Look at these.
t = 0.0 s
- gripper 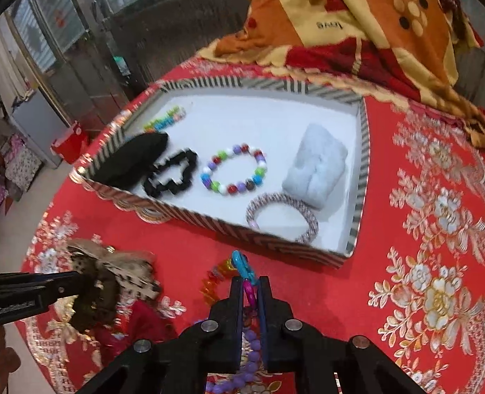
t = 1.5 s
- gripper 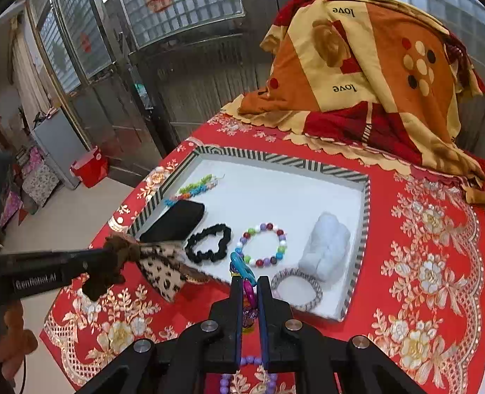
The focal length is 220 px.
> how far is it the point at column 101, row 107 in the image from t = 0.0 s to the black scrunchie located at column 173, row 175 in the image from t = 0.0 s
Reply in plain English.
About 1609 millimetres.
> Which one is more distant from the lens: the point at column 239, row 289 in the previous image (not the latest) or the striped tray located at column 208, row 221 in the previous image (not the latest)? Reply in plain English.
The farther one is the striped tray located at column 208, row 221 in the previous image (not the latest).
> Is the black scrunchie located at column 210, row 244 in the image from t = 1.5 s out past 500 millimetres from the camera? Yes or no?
No.
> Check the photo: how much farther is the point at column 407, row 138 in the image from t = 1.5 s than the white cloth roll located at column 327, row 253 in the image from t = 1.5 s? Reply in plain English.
My estimate is 138 millimetres.
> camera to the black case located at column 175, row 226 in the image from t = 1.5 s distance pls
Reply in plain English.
About 299 millimetres from the camera.
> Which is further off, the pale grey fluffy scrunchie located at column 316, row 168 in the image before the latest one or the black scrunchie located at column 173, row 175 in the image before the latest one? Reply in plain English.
That would be the black scrunchie.
